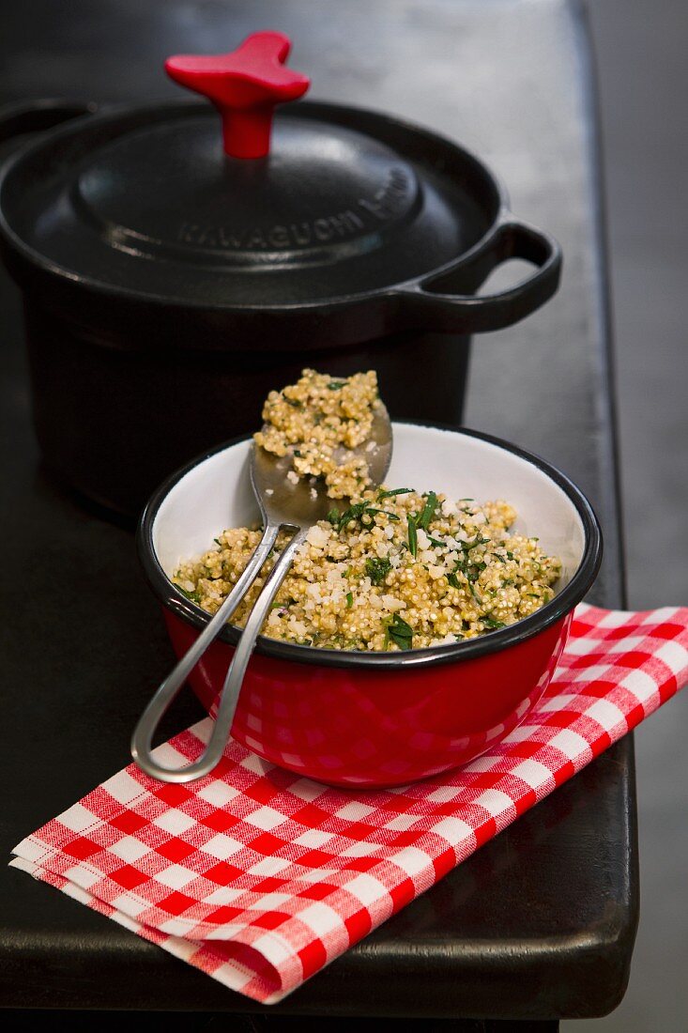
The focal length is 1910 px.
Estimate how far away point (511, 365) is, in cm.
86.3
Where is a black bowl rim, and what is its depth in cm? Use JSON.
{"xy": [389, 659], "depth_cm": 55.0}
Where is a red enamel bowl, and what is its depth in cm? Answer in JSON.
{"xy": [380, 687], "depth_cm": 55.9}
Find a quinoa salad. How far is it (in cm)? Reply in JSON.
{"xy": [387, 572], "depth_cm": 59.3}
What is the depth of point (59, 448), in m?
0.74
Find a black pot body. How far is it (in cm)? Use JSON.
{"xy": [195, 396], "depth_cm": 68.5}
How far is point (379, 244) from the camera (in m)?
0.70
